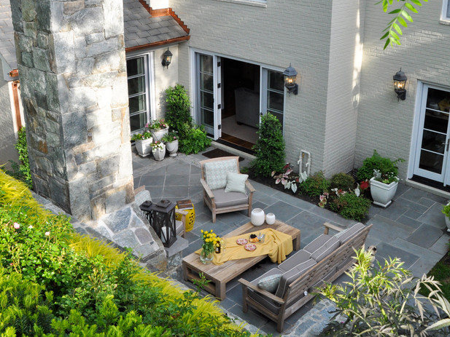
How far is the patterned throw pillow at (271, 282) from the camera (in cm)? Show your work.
Opposite edges: (279, 273), (271, 293)
Real span ≈ 29.8 cm
Span in pixels = √((279 − 271)² + (293 − 273)²) = 22 px
Focal length ≈ 560 px
Distance = focal length × real span / span in pixels = 560 × 29.8 / 22 = 758.5 cm
